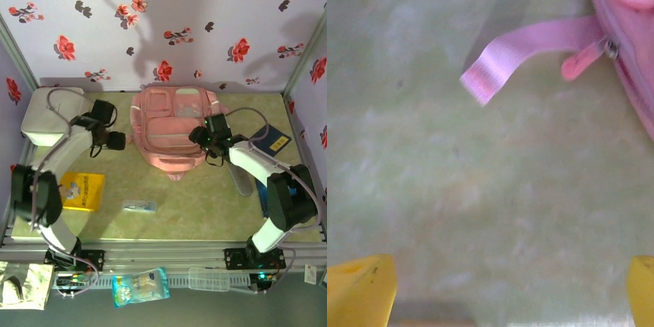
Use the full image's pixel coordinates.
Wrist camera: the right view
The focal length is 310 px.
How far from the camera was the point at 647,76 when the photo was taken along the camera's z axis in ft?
0.568

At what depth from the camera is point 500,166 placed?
213mm

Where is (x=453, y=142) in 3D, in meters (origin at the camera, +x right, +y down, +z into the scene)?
(-0.025, -0.014, 0.215)

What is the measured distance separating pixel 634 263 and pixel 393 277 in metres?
0.073

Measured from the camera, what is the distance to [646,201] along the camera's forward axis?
20.6 centimetres

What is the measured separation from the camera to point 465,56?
0.693 feet

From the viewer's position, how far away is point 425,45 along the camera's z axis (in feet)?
0.698

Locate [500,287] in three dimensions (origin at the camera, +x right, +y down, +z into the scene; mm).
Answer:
(8, 87, 216)

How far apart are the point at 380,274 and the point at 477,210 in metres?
0.130

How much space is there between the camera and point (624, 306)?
0.210 metres

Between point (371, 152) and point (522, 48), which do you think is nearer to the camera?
point (522, 48)

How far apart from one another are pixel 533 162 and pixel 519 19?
99mm

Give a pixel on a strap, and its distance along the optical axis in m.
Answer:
(515,50), 0.187 m

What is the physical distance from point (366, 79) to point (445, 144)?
72 millimetres

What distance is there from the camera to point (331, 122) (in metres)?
0.220

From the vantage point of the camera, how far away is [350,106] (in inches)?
8.61

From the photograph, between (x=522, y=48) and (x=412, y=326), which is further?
(x=412, y=326)
